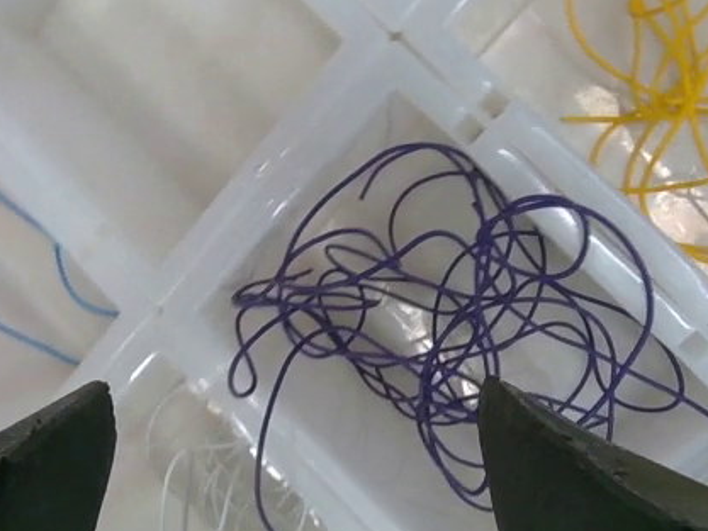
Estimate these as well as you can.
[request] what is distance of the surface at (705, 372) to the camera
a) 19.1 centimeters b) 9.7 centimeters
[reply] a
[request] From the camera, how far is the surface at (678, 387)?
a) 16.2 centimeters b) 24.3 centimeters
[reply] b
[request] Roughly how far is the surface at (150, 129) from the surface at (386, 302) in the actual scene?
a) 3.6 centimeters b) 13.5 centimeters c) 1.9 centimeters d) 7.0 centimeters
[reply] b
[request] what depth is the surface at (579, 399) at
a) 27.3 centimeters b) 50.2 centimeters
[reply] a
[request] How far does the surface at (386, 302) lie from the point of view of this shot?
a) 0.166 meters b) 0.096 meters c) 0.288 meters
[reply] c
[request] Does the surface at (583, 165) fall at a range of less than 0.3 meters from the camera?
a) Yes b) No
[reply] a
